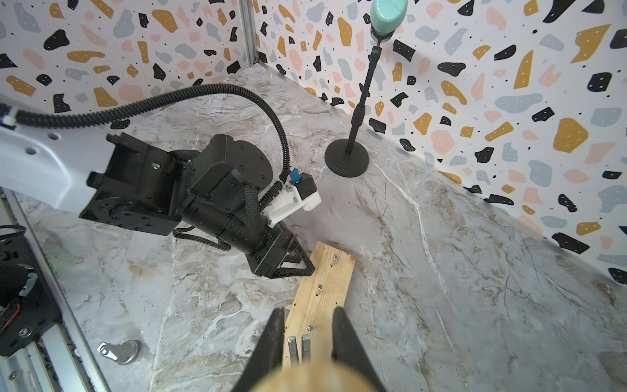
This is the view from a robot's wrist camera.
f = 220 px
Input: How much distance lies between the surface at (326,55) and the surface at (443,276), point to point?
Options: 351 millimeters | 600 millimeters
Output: 600 millimeters
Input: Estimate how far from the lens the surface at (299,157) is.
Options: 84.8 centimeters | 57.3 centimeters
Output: 57.3 centimeters
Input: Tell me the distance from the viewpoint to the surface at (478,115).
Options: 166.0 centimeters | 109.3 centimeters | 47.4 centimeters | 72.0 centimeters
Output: 47.4 centimeters
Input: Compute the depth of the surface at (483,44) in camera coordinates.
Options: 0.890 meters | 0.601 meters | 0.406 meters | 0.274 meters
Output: 0.406 meters
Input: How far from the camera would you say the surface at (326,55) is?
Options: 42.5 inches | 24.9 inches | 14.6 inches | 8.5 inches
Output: 24.9 inches
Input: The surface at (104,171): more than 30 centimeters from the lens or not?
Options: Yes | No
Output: No
